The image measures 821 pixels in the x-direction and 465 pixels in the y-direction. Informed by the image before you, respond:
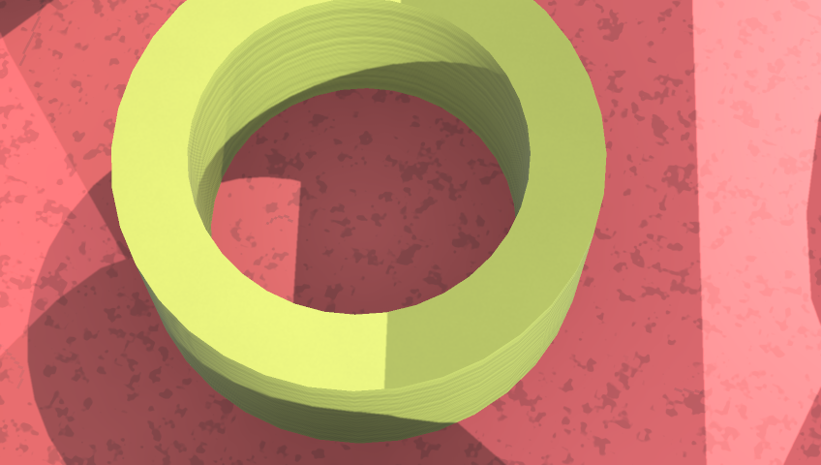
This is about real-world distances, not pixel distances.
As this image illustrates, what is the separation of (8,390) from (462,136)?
12.8cm

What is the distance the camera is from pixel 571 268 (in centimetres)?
35.5

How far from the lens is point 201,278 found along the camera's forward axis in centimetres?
35.4

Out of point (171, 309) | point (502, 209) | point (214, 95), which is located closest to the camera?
point (171, 309)

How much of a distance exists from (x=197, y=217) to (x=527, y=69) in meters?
0.081

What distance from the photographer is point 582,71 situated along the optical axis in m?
0.371

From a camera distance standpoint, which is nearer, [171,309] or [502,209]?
[171,309]

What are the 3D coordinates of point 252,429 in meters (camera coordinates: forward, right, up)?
(0.391, -0.038, -0.047)

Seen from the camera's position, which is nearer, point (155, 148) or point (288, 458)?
point (155, 148)

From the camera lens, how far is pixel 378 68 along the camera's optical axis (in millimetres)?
411

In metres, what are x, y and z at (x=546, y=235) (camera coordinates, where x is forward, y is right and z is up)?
(0.358, 0.030, -0.001)

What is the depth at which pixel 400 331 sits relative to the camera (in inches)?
13.77

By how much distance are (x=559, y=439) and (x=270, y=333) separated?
8.2 cm

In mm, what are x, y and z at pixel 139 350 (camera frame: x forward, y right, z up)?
(398, -65, -28)

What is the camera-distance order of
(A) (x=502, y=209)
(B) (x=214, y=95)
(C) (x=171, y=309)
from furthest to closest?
1. (A) (x=502, y=209)
2. (B) (x=214, y=95)
3. (C) (x=171, y=309)

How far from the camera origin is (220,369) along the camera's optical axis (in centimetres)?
36.5

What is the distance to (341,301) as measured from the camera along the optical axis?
403mm

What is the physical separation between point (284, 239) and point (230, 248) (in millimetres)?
13

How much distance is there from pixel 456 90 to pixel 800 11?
97mm

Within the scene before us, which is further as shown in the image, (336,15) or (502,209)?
(502,209)

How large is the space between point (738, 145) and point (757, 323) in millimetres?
47

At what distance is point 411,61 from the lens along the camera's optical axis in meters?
0.404

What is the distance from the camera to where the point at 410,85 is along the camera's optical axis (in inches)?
16.41
